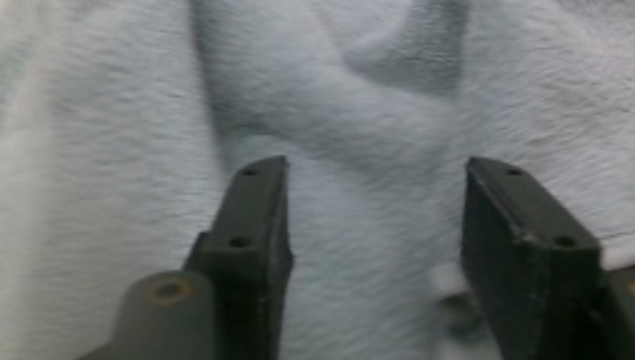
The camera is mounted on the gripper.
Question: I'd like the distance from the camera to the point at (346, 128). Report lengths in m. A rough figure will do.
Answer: About 0.16 metres.

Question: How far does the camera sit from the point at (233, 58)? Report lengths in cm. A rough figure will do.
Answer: Looks like 18 centimetres.

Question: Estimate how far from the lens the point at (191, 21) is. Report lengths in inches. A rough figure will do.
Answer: It's 7 inches away.

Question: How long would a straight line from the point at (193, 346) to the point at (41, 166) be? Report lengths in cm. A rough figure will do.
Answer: 12 centimetres or so.

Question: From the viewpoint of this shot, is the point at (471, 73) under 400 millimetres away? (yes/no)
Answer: Yes

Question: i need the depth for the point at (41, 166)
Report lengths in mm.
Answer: Approximately 162 millimetres.

